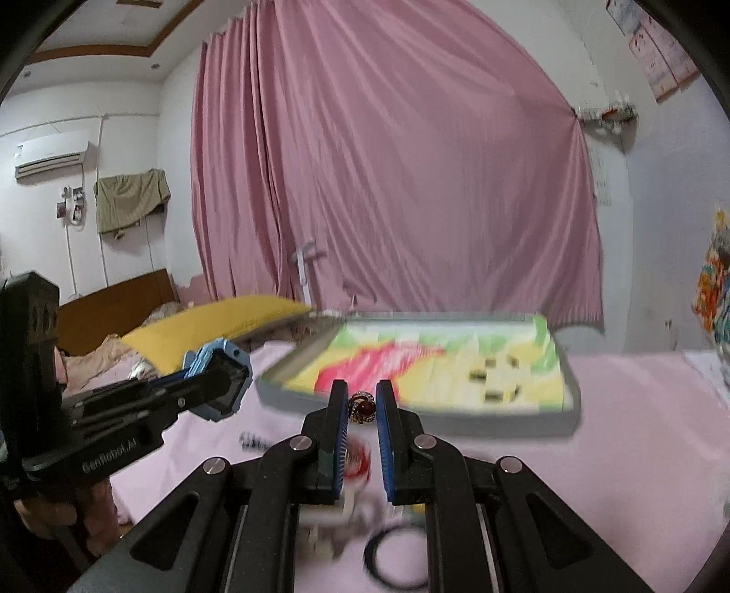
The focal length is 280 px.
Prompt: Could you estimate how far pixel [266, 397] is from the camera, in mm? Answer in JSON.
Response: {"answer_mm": 312}

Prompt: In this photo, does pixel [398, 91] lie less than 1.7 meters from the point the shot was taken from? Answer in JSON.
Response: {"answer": true}

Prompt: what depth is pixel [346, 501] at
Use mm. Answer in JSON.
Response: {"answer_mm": 185}

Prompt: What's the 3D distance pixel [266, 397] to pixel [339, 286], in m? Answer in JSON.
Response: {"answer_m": 1.223}

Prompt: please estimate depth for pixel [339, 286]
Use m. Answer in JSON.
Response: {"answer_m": 1.506}

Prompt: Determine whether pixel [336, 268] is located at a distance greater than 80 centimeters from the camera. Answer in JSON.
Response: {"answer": true}

